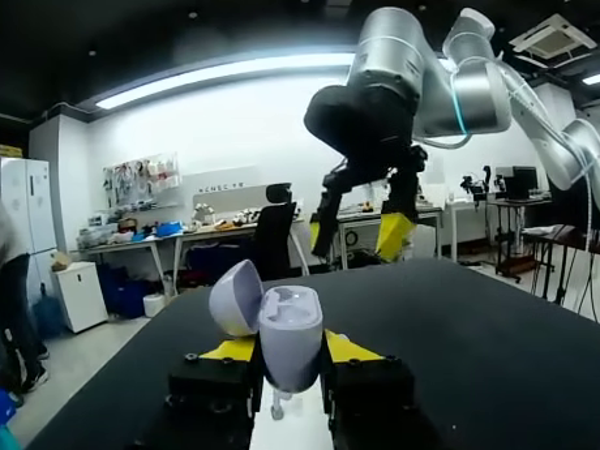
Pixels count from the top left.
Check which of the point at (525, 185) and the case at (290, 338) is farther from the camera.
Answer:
the point at (525, 185)
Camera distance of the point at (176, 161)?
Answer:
~3.00 m
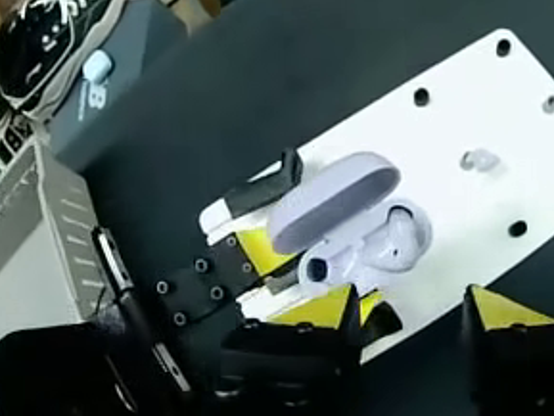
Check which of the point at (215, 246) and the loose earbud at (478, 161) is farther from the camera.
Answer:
the loose earbud at (478, 161)
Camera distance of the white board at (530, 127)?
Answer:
~0.25 m
